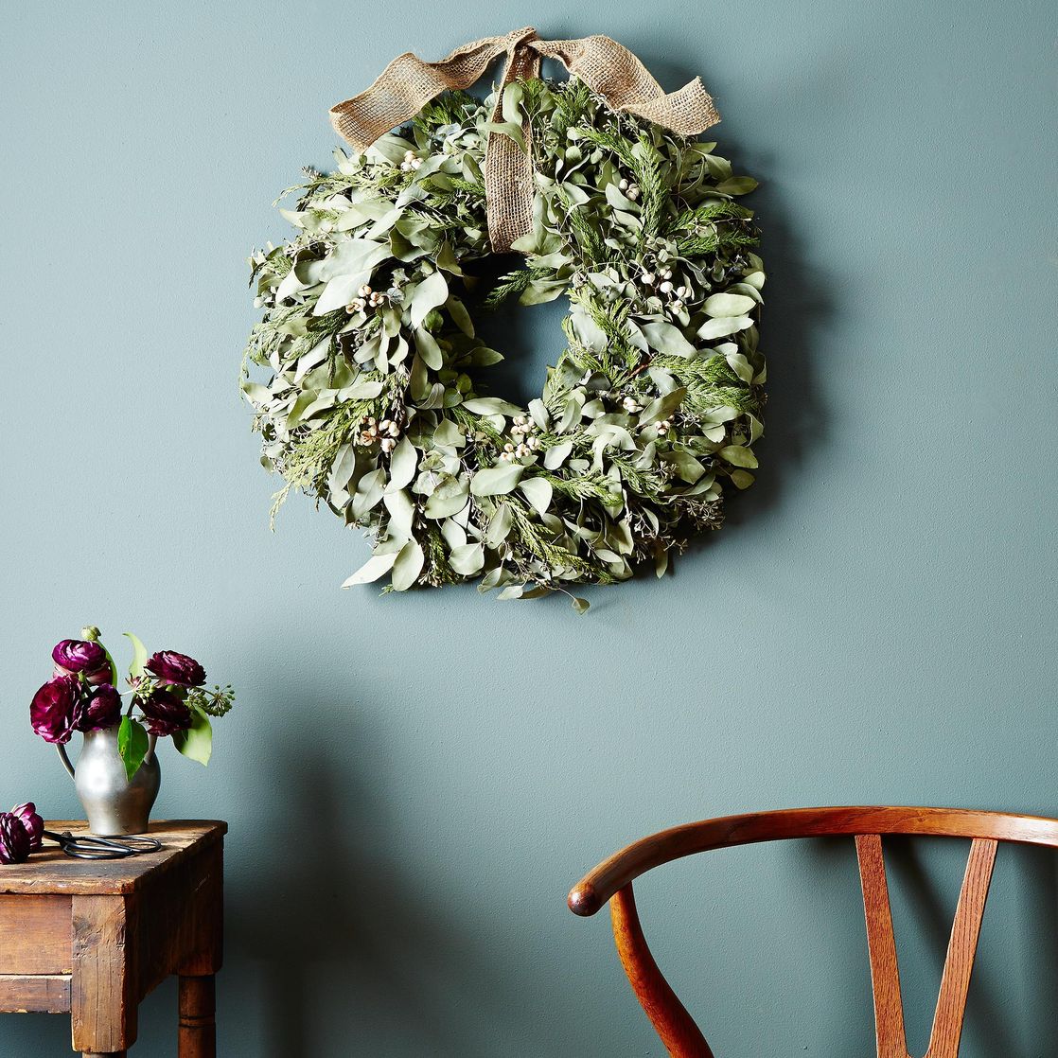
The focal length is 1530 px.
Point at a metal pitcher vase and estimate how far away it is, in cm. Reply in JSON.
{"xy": [114, 784], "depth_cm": 149.1}
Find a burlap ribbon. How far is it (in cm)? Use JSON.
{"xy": [504, 150], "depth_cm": 155.6}
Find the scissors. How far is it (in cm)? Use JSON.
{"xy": [101, 845], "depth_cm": 146.3}
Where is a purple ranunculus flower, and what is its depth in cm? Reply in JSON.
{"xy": [57, 709], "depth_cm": 147.8}
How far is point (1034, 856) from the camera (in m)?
1.60
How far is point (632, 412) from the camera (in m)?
1.54
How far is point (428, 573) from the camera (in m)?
1.60
